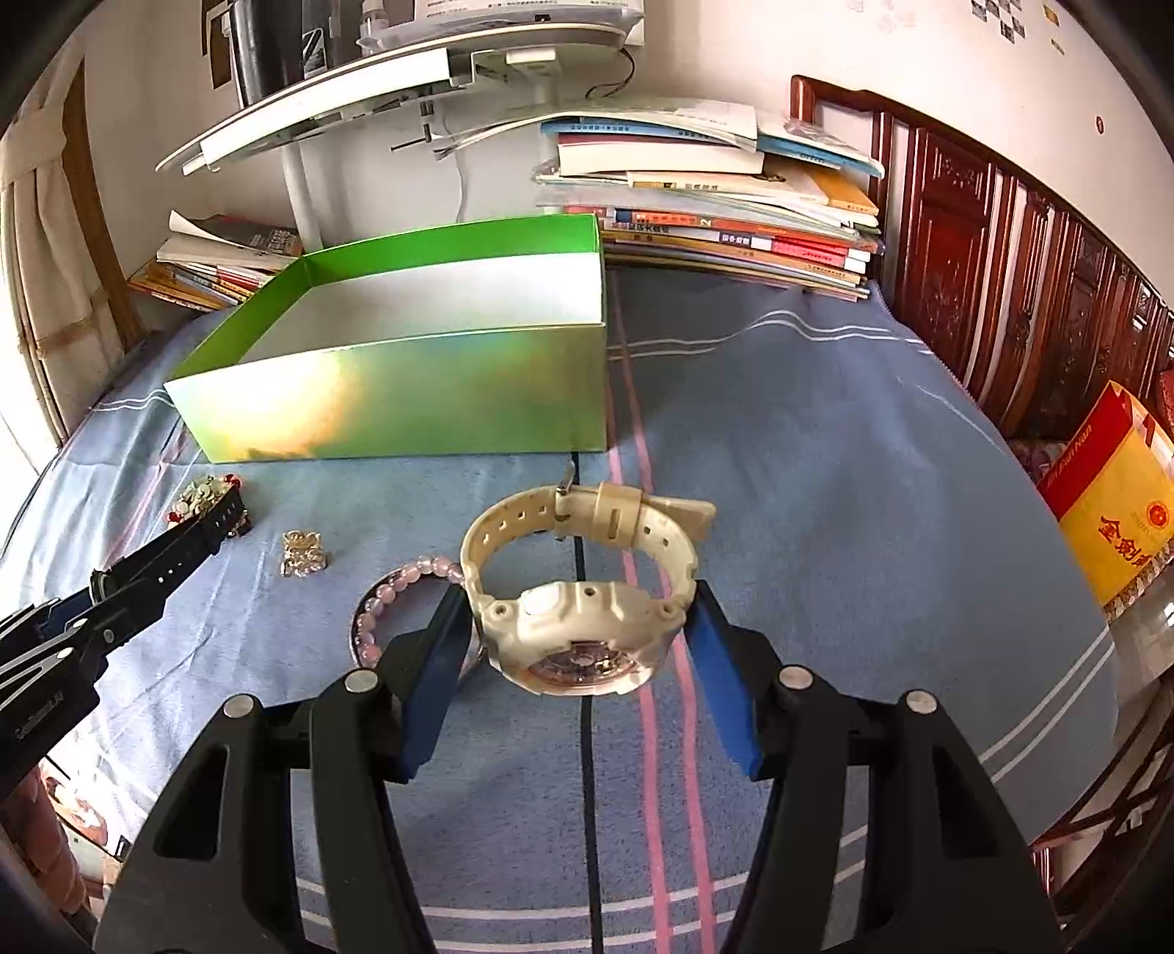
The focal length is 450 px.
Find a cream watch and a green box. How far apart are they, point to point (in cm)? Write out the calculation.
Cream watch: at (564, 637), depth ≈ 9.2 cm
Green box: at (454, 339), depth ≈ 17.8 cm
Offset across the image ≈ 10.4 cm
Depth offset = 17.8 - 9.2 = 8.6 cm
Distance = sqrt(offset across the image^2 + depth offset^2) = sqrt(10.4^2 + 8.6^2) = 13.5 cm
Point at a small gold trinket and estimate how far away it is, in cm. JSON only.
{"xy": [303, 555], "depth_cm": 17.6}
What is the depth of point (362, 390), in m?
0.196
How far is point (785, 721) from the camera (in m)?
0.066
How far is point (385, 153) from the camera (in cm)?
45.4
